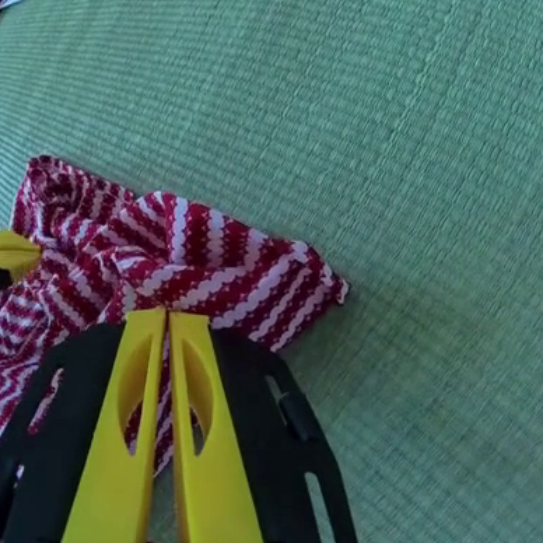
sensor-to-spot at (398, 308) distance (inches): 9
the spot at (399, 441)/the spot at (51, 247) closer to camera: spot at (399, 441)
the spot at (128, 74) depth from viewpoint (inches): 14
the spot at (284, 74) camera distance (inches): 11
depth at the spot at (214, 80) (inches): 12
true distance the spot at (51, 247) to the spot at (214, 80) (inches): 8
